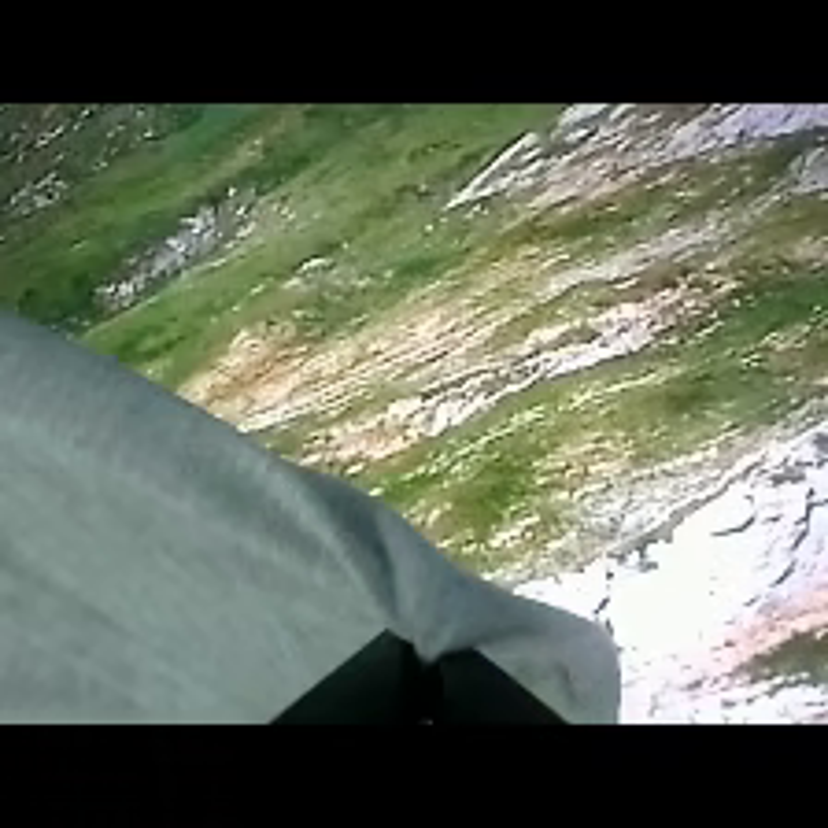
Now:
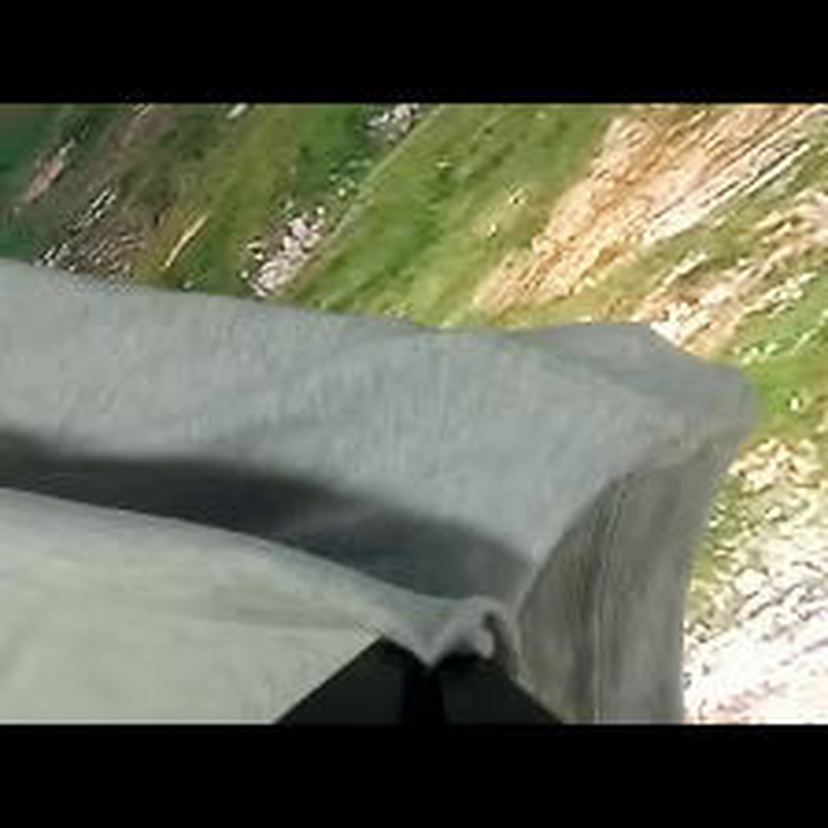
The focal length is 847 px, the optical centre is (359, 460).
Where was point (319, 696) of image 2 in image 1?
on the gripper
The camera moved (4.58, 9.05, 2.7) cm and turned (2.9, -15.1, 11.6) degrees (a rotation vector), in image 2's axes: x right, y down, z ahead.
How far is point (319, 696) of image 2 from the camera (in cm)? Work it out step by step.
Match in image 1: it moves with the camera, so can't triangulate
Depth by eye ≈ 12.2 cm
